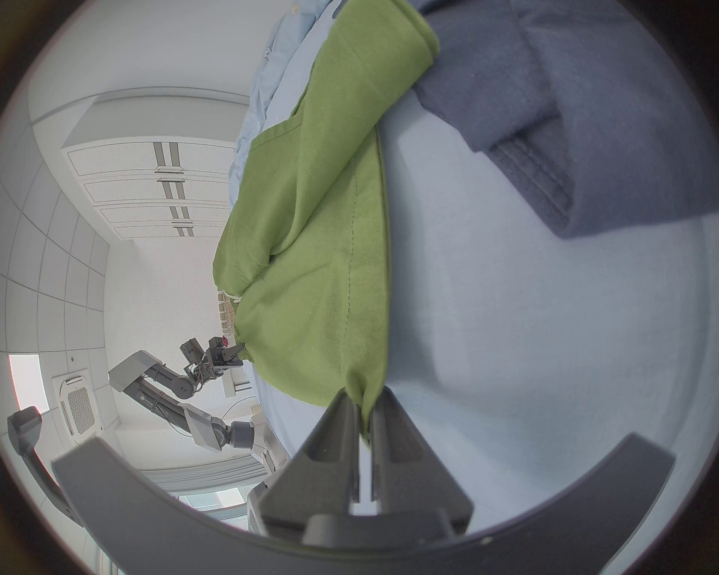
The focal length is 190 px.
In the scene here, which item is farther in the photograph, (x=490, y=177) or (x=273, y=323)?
(x=273, y=323)

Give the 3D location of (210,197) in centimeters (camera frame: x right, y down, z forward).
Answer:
(-133.6, -81.6, 138.4)

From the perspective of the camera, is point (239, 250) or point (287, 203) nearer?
point (287, 203)

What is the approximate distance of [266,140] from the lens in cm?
15.2

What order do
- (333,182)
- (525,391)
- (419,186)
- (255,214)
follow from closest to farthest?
(525,391)
(419,186)
(333,182)
(255,214)

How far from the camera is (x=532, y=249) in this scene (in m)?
0.040

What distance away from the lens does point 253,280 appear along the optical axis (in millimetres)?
252

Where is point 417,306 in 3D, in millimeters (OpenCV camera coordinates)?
(23, 7, 75)

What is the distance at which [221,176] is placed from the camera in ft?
3.964

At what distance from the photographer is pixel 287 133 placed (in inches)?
5.44

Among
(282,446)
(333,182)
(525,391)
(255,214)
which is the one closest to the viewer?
(525,391)

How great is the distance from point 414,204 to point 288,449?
425mm

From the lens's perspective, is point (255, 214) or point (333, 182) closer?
point (333, 182)

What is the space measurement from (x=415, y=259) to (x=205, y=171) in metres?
1.797

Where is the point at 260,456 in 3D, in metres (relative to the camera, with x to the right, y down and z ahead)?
(-0.272, 0.466, 0.394)

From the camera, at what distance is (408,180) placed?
75 mm

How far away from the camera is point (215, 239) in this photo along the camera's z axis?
7.046 feet

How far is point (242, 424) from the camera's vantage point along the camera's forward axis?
441 millimetres

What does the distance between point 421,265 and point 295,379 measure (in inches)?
6.25

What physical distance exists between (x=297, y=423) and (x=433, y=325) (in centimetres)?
24.7

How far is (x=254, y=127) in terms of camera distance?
0.488 m

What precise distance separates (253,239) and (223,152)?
1485 millimetres
